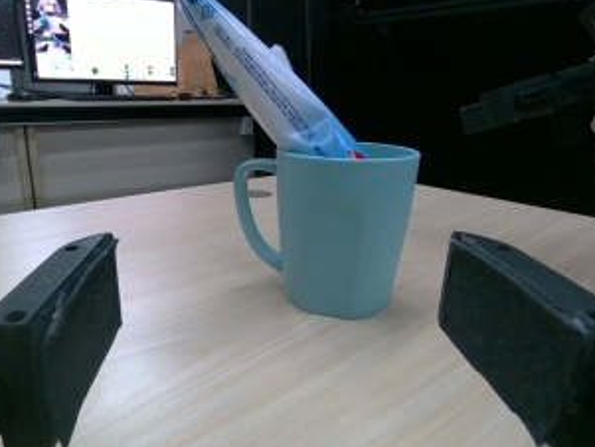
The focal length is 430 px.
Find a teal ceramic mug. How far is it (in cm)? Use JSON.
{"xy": [346, 196], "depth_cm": 24.1}
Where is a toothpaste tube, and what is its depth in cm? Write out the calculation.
Pixel: (291, 113)
Endpoints: (241, 99), (287, 61)
Apparent span = √((287 - 241)² + (99 - 61)²) = 60 px
Physical span ≈ 3.6 cm
Depth = focal length × physical span / apparent span = 430 × 3.6 / 60 = 25.8 cm
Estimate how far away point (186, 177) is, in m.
1.757
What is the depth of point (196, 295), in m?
0.296
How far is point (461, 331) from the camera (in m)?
0.093
